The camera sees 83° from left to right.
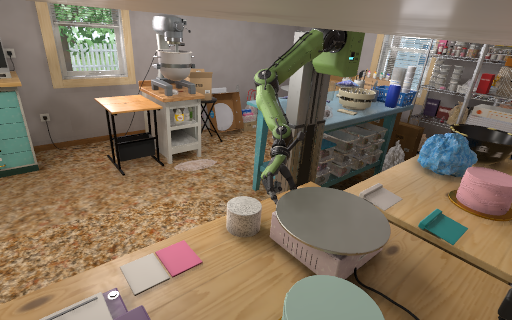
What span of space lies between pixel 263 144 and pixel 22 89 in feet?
8.491

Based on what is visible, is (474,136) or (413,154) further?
(413,154)

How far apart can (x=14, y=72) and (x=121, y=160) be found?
1.320 meters

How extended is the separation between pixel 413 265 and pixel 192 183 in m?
2.335

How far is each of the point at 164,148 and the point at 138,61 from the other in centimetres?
126.5

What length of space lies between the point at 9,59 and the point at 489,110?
4.044m

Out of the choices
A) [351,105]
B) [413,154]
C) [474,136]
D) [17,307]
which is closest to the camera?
[17,307]

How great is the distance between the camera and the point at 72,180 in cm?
274.9

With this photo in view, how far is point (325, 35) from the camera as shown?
118.3 centimetres

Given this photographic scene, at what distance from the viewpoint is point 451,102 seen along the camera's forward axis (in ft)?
11.795

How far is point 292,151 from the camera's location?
5.241 ft

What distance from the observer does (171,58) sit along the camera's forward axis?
9.287 ft

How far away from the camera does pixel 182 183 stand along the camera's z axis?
2.835 metres

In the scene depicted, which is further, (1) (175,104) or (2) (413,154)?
(2) (413,154)

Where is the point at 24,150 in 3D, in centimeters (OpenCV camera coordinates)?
(-215.2, -8.8, 269.4)

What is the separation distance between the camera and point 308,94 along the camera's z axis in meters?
1.521

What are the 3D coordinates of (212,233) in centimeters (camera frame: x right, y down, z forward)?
(-12.3, 20.8, 81.9)

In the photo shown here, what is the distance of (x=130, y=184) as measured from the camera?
275.2cm

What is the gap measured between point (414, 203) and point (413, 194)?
7.5 cm

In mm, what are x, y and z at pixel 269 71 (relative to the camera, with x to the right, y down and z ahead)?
(52, -343, 1125)

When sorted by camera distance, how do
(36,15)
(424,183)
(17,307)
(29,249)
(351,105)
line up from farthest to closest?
(36,15)
(351,105)
(29,249)
(424,183)
(17,307)

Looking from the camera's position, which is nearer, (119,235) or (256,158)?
(119,235)

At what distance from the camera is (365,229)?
27.73 inches
